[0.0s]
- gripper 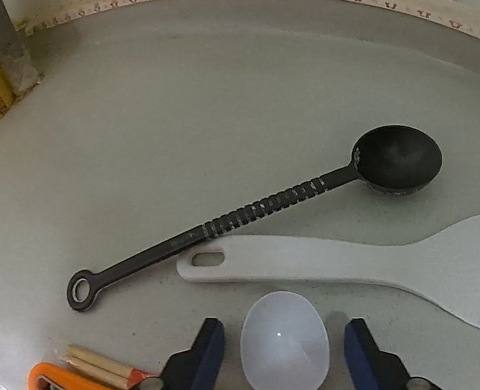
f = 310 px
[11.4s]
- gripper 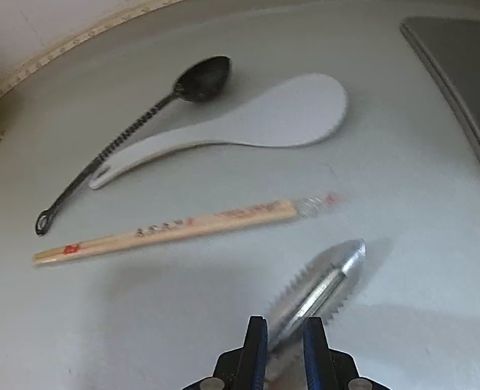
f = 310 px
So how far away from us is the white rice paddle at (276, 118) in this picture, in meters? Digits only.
0.204
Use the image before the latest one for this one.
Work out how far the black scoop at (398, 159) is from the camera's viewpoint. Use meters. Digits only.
0.142
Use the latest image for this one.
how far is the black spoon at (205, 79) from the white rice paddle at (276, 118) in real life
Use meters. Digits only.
0.070
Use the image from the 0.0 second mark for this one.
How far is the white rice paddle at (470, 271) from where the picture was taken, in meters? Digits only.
0.117
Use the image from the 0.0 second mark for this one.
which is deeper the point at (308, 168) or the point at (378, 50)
point at (378, 50)
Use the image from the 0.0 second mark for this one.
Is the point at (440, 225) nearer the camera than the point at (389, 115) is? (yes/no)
Yes
